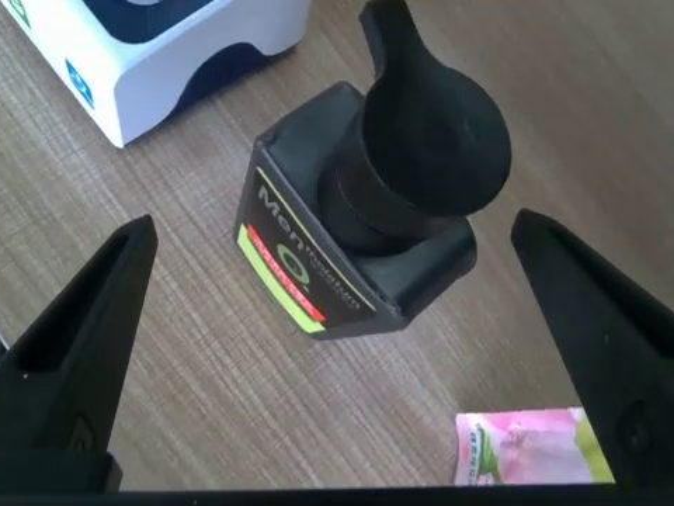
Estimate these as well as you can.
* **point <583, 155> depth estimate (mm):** 262
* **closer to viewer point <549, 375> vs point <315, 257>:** point <315, 257>
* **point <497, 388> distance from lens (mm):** 221
